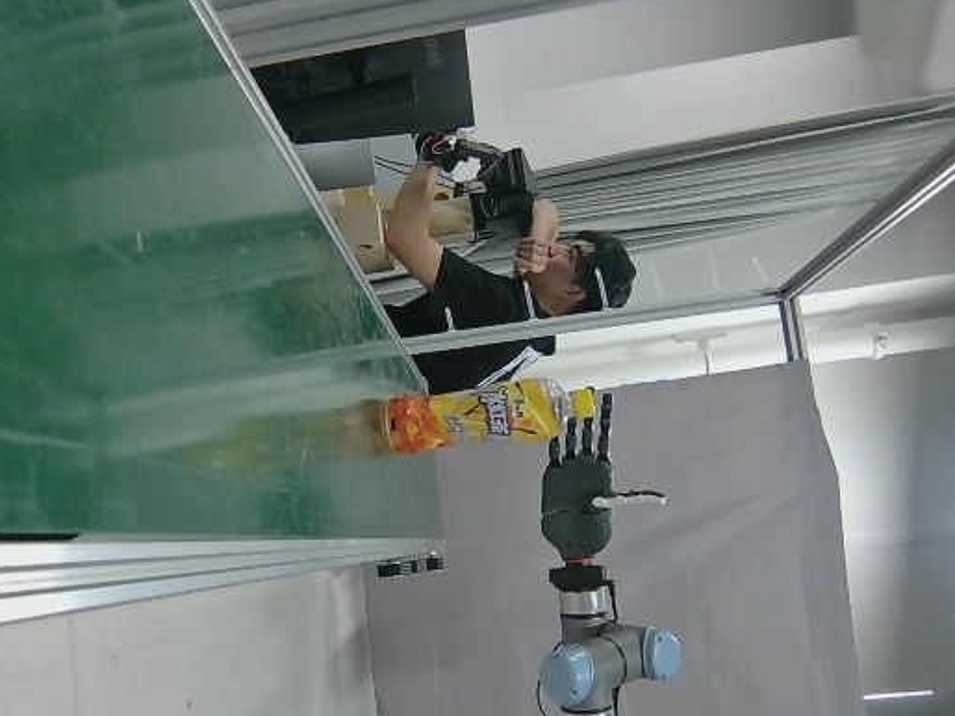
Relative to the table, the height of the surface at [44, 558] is 0.0 inches.
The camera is 4.7 inches above the table.
